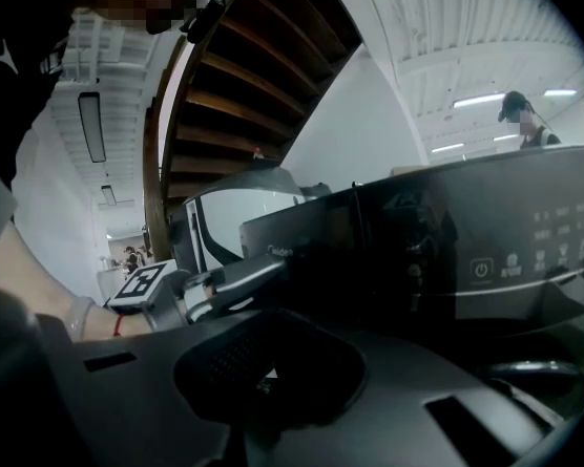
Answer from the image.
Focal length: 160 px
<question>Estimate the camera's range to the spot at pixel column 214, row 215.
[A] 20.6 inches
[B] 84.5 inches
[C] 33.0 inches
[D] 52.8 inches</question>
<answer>A</answer>
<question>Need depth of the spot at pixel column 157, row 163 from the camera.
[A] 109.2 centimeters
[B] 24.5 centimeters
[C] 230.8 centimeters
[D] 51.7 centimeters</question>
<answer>A</answer>
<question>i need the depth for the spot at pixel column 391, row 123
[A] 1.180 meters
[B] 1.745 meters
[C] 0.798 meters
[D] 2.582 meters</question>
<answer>A</answer>
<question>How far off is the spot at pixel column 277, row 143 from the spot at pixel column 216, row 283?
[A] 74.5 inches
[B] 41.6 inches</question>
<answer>A</answer>
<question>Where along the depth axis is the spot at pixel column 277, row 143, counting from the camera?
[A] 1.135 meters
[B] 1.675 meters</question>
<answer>B</answer>
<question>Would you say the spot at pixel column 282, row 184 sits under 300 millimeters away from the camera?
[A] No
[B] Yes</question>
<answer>A</answer>
